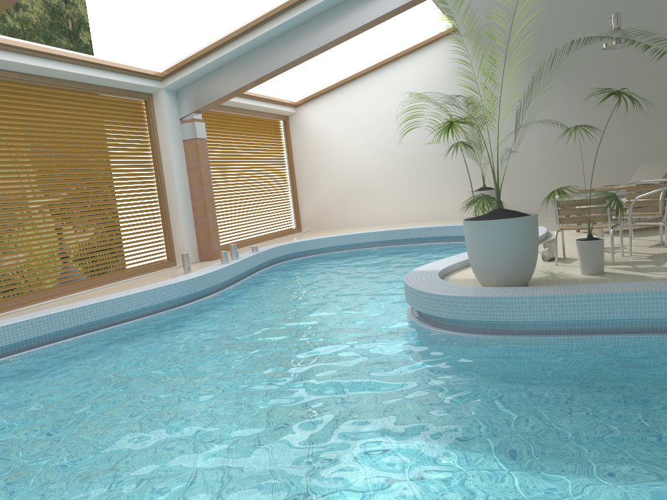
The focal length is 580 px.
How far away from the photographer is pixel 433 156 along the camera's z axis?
537 inches

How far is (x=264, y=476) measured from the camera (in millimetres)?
2771

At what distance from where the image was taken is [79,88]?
8439 mm

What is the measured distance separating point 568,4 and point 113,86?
30.6 feet

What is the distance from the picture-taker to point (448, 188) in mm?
13618

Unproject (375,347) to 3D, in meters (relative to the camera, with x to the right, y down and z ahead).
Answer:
(0.34, 0.80, 4.71)

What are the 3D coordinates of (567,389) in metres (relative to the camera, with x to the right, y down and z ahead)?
(1.38, 0.83, 3.42)

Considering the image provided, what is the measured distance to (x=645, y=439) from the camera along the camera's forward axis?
272cm

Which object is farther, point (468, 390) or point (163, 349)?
point (163, 349)

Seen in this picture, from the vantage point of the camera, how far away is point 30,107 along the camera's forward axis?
7.96m

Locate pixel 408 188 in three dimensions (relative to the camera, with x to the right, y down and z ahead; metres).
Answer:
(1.82, -1.49, 13.97)

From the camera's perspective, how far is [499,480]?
251 cm

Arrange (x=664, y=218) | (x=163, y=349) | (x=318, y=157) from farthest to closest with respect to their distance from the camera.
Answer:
(x=318, y=157) > (x=664, y=218) > (x=163, y=349)

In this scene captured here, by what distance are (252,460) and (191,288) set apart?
16.6 ft

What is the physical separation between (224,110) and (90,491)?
33.3 ft

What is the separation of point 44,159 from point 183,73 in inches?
108

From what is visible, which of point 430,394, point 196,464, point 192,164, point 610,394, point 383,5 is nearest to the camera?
point 196,464

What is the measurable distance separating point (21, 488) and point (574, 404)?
295 centimetres

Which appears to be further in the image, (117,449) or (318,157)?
(318,157)

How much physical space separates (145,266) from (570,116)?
30.4 ft

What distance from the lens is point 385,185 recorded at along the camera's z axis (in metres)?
14.2

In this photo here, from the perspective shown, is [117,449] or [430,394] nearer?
[117,449]

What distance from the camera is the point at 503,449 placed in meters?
2.78
